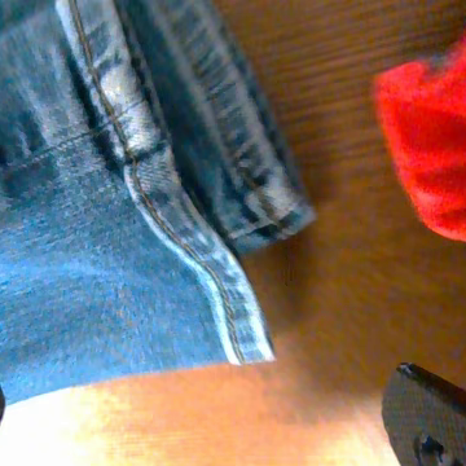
The in-plane displacement between the gripper axis and the denim @ column 40, row 175 amounts to 4.6 centimeters left and 3.3 centimeters up.
The distance between the camera and the denim @ column 40, row 175 comes out to 12.9 centimeters.
